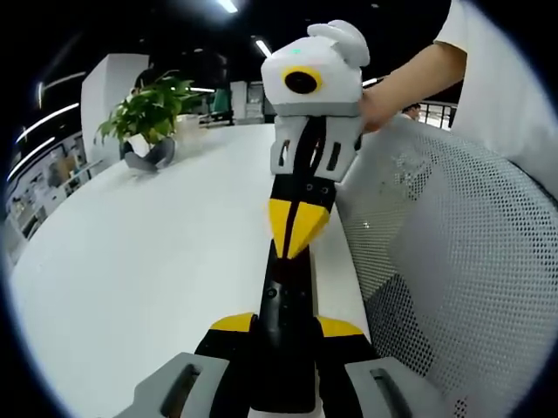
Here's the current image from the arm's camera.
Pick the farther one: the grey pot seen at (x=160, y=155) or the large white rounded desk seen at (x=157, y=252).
grey pot
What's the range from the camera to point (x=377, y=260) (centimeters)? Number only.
18.4
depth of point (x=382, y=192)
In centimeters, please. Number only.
20.5
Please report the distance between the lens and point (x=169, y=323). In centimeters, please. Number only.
10.9
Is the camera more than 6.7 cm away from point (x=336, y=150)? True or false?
True
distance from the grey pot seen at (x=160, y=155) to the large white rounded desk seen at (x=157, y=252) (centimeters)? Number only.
41.7
